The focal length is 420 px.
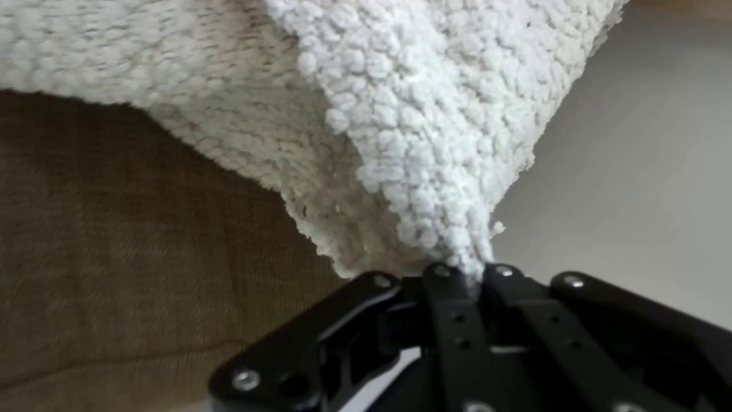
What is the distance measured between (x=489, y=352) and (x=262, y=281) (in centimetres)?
33.8

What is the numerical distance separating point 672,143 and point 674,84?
3.32 inches

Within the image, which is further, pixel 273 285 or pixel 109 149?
pixel 273 285

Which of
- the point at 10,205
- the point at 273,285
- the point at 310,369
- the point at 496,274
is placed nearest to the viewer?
the point at 310,369

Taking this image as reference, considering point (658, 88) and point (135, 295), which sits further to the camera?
point (658, 88)

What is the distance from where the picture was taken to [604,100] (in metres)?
0.650

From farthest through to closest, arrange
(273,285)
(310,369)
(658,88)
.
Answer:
1. (658,88)
2. (273,285)
3. (310,369)

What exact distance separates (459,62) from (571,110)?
0.628 meters

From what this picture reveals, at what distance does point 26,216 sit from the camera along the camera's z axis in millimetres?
294

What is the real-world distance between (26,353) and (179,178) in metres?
0.161

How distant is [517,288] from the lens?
118 millimetres

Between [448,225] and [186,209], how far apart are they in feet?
0.975

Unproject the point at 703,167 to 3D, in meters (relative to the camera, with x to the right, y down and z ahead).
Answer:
(0.465, -0.056, 0.583)

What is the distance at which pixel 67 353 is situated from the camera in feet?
0.977

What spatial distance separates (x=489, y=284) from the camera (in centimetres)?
12.3

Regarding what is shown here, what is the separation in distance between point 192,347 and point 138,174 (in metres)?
0.150

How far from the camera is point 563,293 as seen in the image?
0.117 m

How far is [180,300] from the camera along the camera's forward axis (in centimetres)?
34.7

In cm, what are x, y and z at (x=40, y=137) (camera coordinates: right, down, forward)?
(-24.2, -5.2, 31.0)

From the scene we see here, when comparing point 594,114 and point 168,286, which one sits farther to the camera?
point 594,114

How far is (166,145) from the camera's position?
0.356m

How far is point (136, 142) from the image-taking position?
0.343 m

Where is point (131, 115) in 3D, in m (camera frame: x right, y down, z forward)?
(-0.194, -0.076, 0.343)
